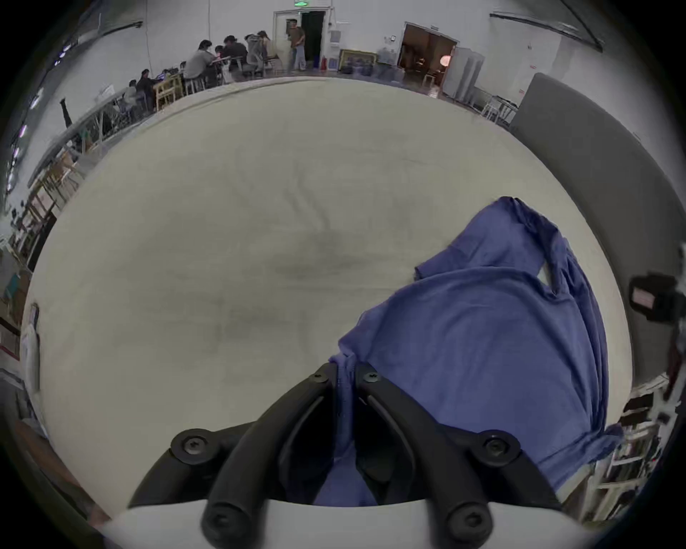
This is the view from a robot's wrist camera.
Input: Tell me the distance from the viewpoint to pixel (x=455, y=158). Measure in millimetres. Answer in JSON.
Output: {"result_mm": 323}
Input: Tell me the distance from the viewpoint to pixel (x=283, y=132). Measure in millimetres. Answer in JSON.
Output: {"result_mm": 296}
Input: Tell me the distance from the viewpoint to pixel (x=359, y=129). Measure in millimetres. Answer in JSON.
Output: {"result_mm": 324}
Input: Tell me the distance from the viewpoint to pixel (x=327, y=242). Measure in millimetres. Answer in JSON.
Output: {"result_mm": 188}
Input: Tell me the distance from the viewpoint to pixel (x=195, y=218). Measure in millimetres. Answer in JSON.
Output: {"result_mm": 188}
